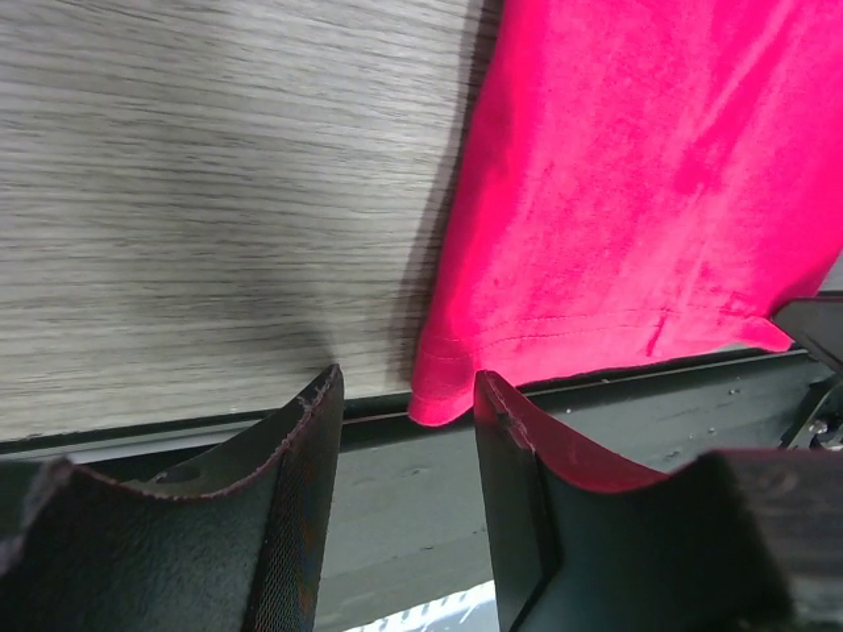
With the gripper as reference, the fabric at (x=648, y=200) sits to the right.
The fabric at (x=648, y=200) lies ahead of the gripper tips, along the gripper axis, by 2.0 in.
